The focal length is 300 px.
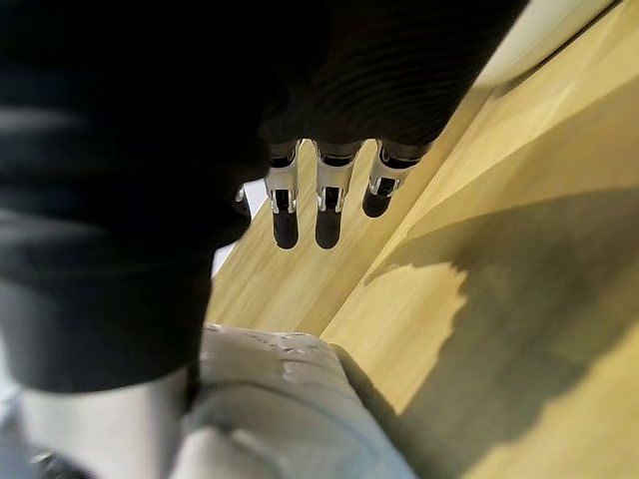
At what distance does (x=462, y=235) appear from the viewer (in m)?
0.08

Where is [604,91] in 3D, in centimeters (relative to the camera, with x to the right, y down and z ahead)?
(6.2, -3.4, 6.2)

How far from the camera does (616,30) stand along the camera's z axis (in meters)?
0.07

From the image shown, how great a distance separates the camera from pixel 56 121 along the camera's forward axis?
35 millimetres

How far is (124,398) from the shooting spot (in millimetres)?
49

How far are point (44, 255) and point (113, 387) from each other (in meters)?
0.02

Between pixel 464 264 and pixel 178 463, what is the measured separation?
0.229 ft

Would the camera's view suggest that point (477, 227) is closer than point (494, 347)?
No

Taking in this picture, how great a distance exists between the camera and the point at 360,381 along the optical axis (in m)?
0.08

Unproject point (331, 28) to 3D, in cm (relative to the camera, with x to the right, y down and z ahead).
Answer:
(0.3, -3.0, 4.0)

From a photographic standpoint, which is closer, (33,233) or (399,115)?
(33,233)

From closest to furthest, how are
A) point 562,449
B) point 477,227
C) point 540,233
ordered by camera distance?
1. point 562,449
2. point 540,233
3. point 477,227

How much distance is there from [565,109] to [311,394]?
0.295ft

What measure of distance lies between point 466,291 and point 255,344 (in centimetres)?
5.0

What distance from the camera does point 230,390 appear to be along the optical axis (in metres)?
0.06

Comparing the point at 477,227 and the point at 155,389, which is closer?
the point at 155,389

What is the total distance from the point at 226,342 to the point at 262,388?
0.02 m

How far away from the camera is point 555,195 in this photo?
5.6 centimetres

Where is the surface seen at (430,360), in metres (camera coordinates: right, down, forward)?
(0.024, 0.022, 0.061)

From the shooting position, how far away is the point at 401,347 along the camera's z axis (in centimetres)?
7.4

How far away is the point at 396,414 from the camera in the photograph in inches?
2.37

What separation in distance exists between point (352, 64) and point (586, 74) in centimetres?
6.8

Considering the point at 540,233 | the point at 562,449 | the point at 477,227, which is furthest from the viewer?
the point at 477,227
